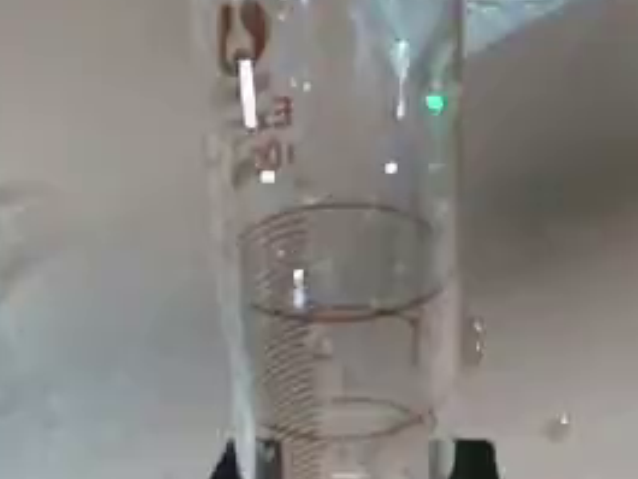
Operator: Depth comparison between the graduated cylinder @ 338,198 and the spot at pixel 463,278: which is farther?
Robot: The spot at pixel 463,278
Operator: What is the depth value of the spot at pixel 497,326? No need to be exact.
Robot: 42 cm
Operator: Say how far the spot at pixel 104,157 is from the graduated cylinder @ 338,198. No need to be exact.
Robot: 33 cm
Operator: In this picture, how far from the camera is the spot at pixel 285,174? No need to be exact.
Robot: 10 cm
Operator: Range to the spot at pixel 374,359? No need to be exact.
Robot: 11 cm
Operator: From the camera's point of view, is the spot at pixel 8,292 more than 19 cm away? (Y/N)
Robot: Y
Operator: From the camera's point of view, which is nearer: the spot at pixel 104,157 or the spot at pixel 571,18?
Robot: The spot at pixel 571,18
